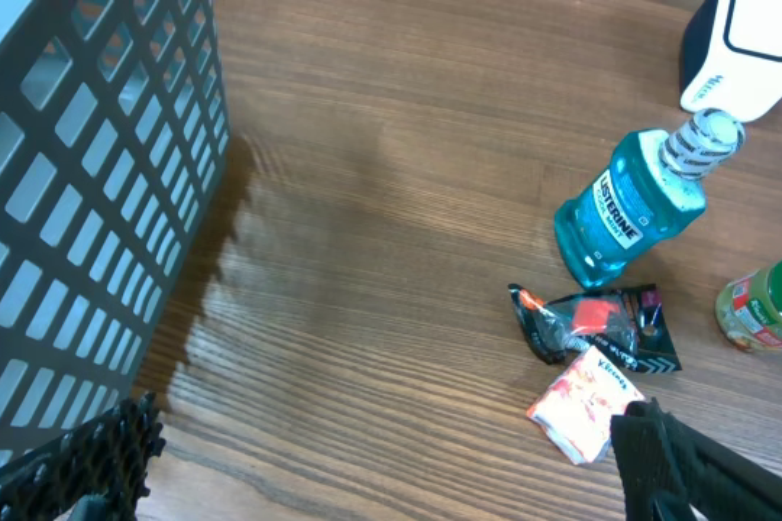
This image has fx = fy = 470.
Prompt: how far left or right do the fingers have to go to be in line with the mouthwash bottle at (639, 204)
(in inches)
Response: right 6.8 inches

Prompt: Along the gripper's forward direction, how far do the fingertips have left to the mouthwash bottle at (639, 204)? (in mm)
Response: 232 millimetres

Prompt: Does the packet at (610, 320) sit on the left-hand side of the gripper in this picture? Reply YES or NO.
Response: NO

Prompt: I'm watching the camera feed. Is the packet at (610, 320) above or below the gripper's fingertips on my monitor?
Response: above

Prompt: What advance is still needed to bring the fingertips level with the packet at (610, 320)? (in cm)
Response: 24.7 centimetres

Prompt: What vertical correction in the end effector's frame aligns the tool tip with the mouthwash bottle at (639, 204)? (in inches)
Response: down 1.3 inches

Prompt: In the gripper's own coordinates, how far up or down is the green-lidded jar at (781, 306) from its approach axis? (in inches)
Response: down 4.3 inches

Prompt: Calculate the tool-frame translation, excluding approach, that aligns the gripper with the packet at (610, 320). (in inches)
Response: right 7.1 inches, then down 5.3 inches

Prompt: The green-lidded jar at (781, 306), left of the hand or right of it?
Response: right

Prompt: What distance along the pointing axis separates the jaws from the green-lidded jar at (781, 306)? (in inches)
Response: 9.0 inches

